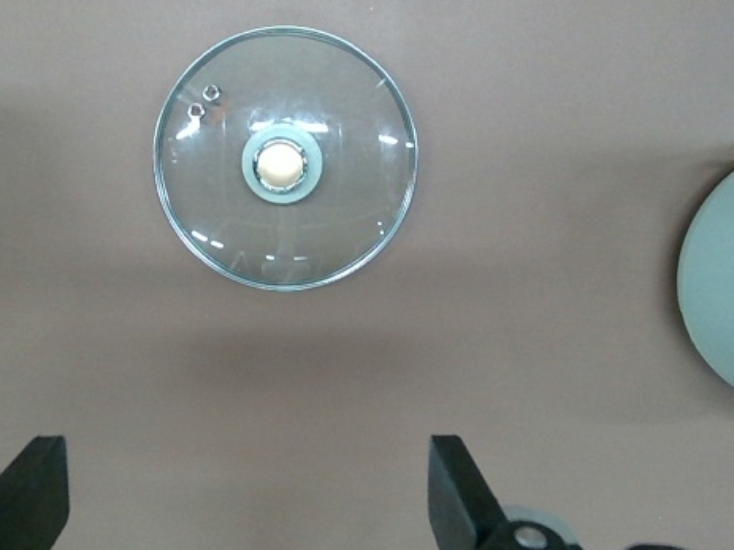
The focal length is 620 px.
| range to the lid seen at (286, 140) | 20.3 in |
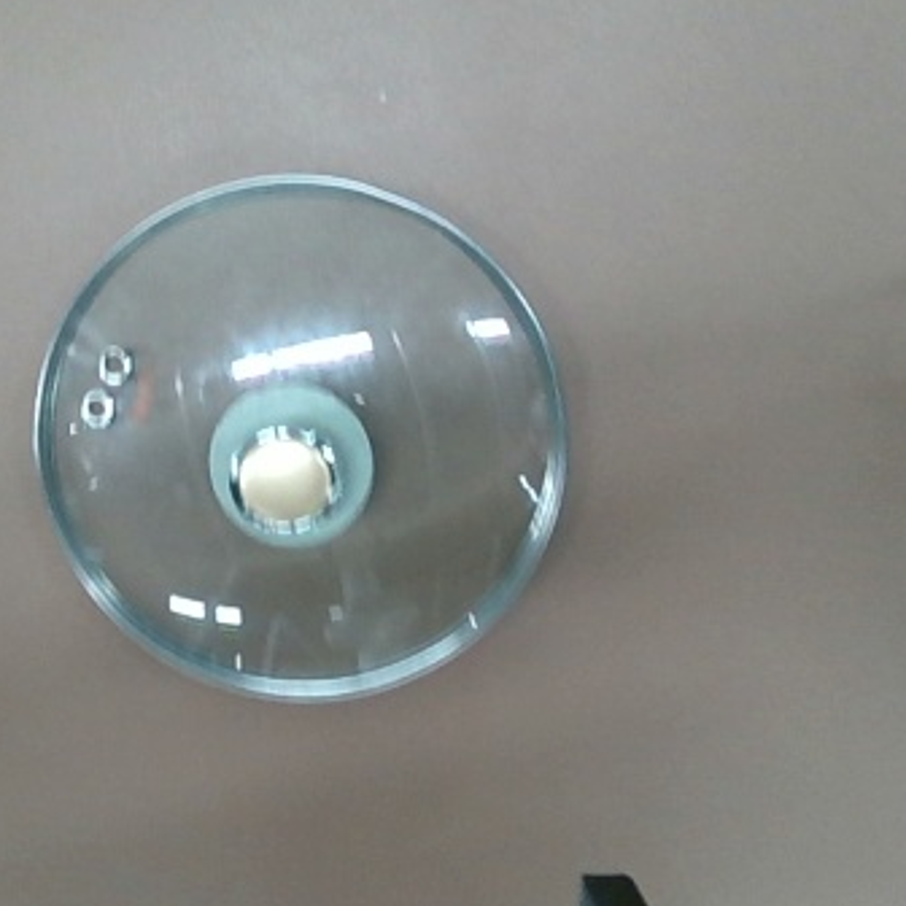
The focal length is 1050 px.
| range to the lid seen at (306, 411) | 17.2 in |
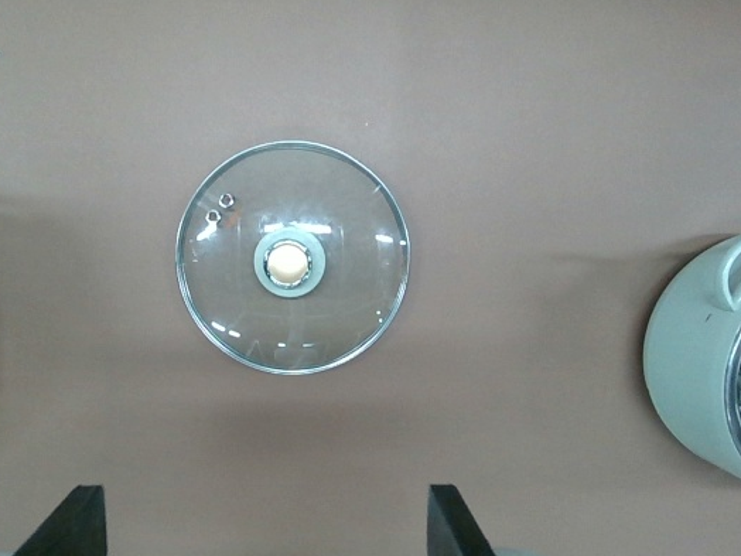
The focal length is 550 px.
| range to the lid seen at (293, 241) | 20.5 in |
